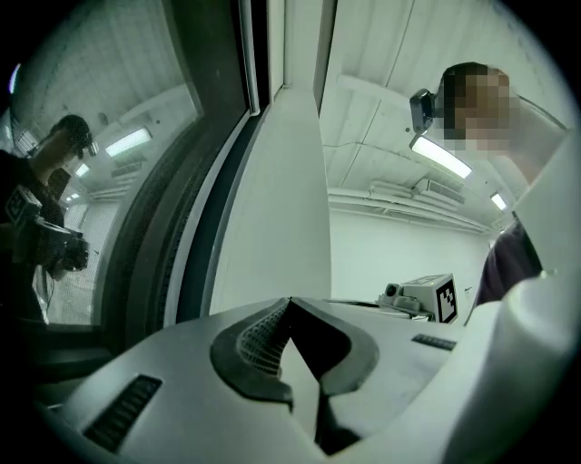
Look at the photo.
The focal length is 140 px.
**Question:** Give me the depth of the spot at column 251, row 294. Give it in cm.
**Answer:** 23.7 centimetres

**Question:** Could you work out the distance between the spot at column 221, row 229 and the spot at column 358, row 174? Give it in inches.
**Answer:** 81.6 inches

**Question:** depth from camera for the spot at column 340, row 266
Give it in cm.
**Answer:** 183.3 centimetres

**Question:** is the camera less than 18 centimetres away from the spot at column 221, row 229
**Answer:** No

